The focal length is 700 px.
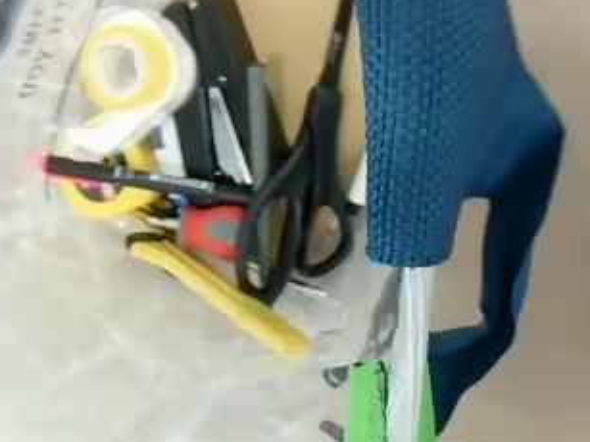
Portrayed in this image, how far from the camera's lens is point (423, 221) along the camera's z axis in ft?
0.352

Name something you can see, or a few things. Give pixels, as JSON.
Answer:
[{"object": "yellow tape roll", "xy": [129, 64]}]

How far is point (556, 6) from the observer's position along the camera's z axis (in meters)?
0.360

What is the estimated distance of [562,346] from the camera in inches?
15.00

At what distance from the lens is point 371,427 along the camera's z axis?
12.6 cm

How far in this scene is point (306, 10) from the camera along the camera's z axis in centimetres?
31.3

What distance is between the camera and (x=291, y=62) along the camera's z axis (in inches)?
12.49

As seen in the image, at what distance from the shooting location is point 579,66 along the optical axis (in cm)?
36.1
